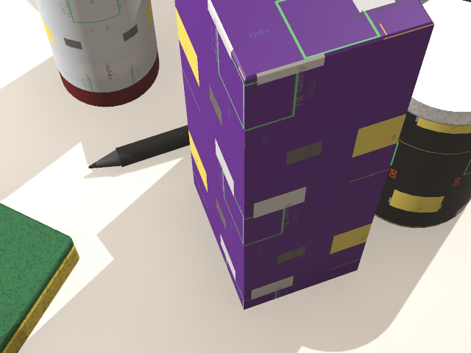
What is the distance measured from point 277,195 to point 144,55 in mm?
178

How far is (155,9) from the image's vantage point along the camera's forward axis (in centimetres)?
52.2

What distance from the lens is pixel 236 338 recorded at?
409 mm

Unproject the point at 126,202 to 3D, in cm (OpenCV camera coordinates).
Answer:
(-6.2, 1.5, 44.9)

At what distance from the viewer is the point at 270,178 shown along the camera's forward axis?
0.303 meters

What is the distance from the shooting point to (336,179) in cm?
32.5

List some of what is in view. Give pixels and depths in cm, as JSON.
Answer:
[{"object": "box", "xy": [295, 128], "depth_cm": 27.9}]

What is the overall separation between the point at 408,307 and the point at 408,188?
65 mm

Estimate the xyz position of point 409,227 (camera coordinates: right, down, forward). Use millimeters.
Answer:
(96, 28, 435)

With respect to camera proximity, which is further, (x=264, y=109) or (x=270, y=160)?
(x=270, y=160)

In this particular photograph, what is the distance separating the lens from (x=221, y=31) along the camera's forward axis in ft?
0.837

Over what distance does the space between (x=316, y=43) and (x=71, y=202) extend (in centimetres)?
23.9

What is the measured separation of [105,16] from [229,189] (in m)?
0.136

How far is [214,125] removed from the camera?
32.4cm

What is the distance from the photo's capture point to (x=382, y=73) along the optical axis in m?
0.269

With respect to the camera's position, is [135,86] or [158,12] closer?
[135,86]

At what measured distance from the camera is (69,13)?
1.348 ft

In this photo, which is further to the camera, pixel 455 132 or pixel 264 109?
pixel 455 132
